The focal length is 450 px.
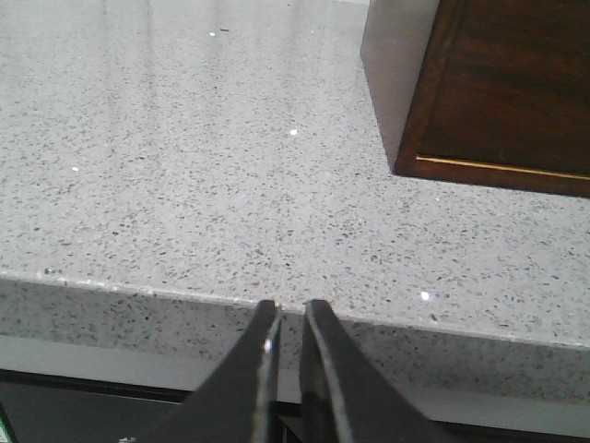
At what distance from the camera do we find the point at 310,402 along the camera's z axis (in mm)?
96

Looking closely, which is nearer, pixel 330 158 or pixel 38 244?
pixel 38 244

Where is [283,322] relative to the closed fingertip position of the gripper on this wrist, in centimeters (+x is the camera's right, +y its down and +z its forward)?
(-0.5, 1.5, 6.8)

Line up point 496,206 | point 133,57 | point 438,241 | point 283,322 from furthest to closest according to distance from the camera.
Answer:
point 133,57
point 496,206
point 438,241
point 283,322

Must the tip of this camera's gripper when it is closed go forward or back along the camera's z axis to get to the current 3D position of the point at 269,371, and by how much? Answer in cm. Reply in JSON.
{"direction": "back", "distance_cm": 3.7}

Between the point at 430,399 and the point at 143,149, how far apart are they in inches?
8.09

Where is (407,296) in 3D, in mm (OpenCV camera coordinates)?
(48, 40, 196)

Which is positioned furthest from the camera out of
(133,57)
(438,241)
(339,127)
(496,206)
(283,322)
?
(133,57)

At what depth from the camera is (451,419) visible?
212mm

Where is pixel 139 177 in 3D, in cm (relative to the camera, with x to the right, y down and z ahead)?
(-8.5, -1.4, 24.9)

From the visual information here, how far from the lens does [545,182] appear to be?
0.274 metres

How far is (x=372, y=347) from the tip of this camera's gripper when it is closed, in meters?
0.084

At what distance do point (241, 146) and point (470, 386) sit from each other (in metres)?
0.185

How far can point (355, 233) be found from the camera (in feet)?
0.751

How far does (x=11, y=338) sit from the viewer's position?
20.0 cm

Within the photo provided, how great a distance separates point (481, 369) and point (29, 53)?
40.4 cm

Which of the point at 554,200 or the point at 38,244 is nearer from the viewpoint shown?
the point at 38,244

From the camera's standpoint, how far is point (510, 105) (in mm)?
248

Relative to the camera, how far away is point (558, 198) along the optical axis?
10.82 inches

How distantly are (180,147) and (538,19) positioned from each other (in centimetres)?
20.5

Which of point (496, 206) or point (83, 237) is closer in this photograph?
point (83, 237)

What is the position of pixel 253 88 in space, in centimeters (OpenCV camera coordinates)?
(-3.4, -9.4, 37.3)

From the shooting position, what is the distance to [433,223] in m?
0.243

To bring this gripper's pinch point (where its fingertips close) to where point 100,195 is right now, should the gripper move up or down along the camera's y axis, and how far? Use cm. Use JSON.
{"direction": "up", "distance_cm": 3.7}

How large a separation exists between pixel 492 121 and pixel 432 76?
0.045 metres

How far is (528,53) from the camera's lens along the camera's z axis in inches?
9.11

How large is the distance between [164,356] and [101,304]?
0.121ft
